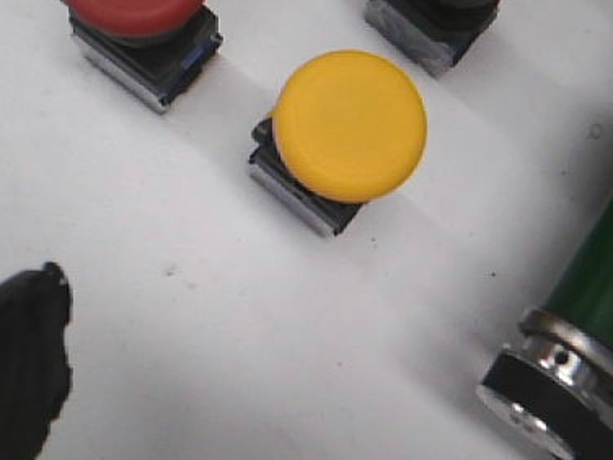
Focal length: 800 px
> If you stretched a string from the point at x=248, y=172 straight to the point at x=515, y=410, how long would it be?
1) 16.7 centimetres
2) 11.4 centimetres
2
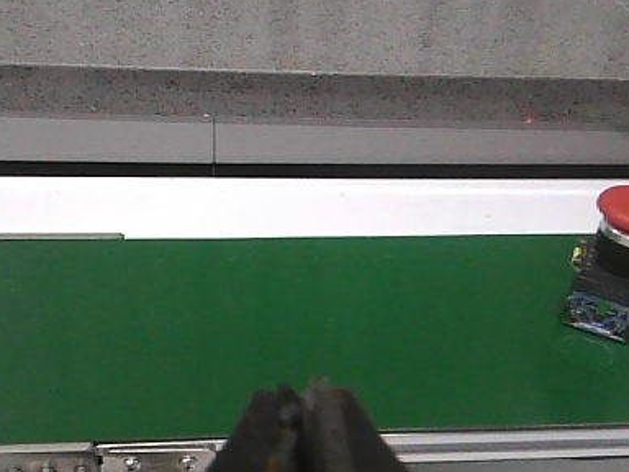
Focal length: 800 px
> If you stretched a string from the point at x=81, y=440 straight to the point at x=567, y=230, how long would it be?
1) 19.3 centimetres
2) 41.8 centimetres
3) 8.9 centimetres
4) 4.1 centimetres
2
